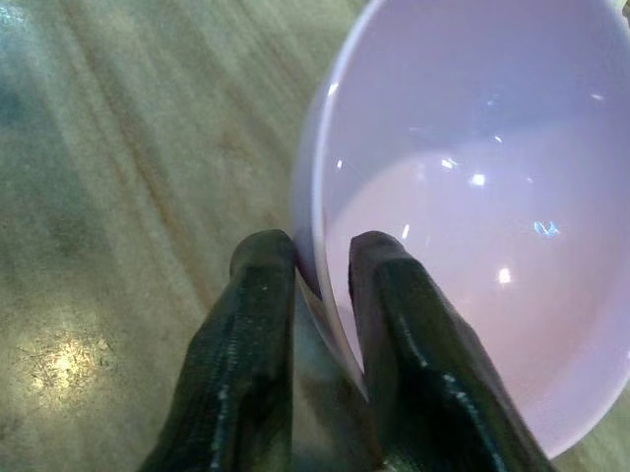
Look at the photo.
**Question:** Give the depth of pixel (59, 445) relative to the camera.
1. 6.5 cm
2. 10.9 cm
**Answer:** 2. 10.9 cm

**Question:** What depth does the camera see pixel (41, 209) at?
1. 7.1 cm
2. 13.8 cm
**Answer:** 2. 13.8 cm

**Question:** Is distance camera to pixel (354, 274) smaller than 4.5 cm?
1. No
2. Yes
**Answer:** 1. No

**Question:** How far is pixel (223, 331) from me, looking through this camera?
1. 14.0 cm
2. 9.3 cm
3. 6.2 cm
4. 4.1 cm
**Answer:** 3. 6.2 cm

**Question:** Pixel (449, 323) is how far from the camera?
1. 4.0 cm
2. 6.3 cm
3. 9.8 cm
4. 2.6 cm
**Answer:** 2. 6.3 cm

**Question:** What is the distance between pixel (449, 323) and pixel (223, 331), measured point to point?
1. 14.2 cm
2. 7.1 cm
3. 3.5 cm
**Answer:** 3. 3.5 cm

